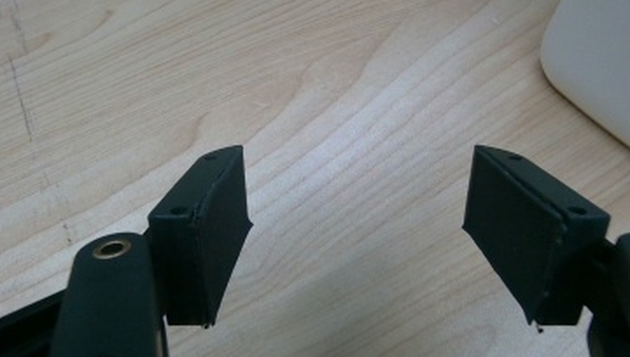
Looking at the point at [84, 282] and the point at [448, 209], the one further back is the point at [448, 209].
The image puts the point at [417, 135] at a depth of 15.7 centimetres.
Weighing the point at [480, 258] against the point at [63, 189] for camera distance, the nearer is the point at [480, 258].
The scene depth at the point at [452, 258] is 13.3 centimetres.
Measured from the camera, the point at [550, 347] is 11.8 centimetres away.
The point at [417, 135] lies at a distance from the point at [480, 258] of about 5.5 centimetres.
